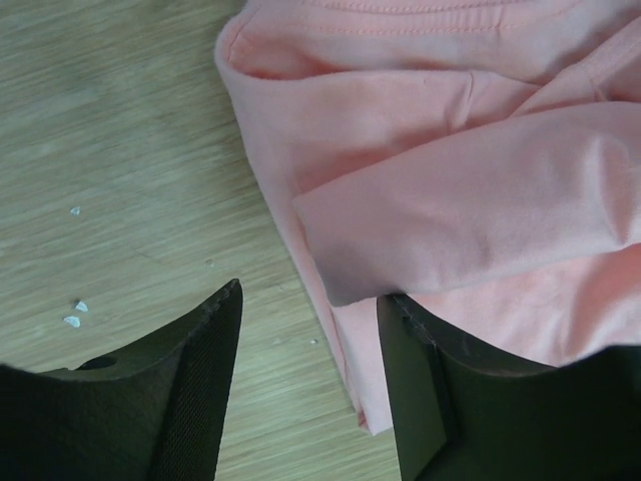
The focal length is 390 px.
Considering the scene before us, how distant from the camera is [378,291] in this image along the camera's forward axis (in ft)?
0.46

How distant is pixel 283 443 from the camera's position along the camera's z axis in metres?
0.27

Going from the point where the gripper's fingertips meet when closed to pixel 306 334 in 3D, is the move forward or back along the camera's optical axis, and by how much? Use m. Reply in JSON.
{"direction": "forward", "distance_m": 0.071}

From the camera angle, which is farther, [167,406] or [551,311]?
[551,311]

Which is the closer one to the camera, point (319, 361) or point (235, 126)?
point (235, 126)

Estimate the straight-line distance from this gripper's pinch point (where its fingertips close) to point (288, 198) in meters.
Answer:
0.04

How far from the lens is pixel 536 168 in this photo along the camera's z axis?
13.9 cm

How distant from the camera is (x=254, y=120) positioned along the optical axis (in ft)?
0.49

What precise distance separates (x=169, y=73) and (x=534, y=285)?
0.600ft

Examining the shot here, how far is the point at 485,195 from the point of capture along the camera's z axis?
5.49 inches

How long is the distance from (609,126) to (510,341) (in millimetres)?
108

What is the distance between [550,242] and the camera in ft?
0.44

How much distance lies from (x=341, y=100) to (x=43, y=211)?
13.0 centimetres

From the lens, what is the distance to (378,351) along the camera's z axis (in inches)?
7.81

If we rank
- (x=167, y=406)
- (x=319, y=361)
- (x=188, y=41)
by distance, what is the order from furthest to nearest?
1. (x=319, y=361)
2. (x=188, y=41)
3. (x=167, y=406)

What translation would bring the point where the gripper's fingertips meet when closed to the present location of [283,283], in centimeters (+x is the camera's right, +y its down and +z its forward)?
(-1.6, 0.2, 5.0)

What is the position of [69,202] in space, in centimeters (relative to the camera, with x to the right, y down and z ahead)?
(-10.4, -1.6, 16.1)

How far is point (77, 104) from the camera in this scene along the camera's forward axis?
143 millimetres

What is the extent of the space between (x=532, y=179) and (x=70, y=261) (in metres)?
0.19

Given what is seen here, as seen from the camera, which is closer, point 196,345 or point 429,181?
point 196,345

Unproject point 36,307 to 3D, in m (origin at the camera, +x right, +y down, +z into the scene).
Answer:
(-0.135, 0.030, 0.184)

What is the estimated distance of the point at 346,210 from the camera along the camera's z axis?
14.5 centimetres

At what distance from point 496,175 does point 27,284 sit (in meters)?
0.20

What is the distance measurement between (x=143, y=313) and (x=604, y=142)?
20.9cm

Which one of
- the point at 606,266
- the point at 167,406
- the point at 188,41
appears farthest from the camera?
the point at 606,266

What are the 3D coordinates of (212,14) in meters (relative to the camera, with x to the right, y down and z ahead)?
(-0.038, -0.080, 0.136)

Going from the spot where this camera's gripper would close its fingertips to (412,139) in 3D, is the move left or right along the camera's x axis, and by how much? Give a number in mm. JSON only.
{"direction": "right", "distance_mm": 40}
